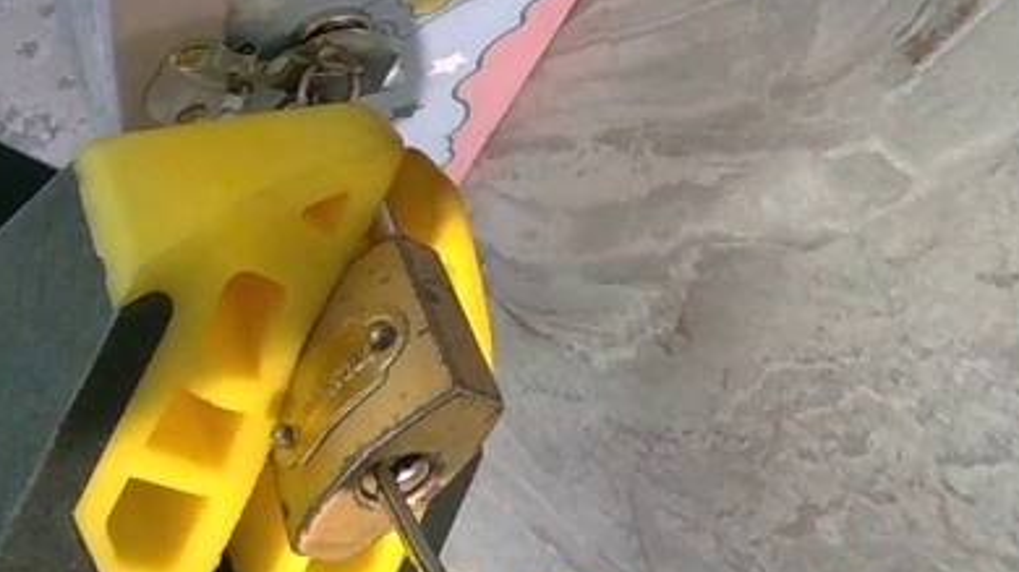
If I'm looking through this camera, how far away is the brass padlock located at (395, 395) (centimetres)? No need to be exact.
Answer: ~11 centimetres.
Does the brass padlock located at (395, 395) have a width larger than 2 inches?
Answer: No.
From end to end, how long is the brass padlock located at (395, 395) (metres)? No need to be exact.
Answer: ~0.03 metres.
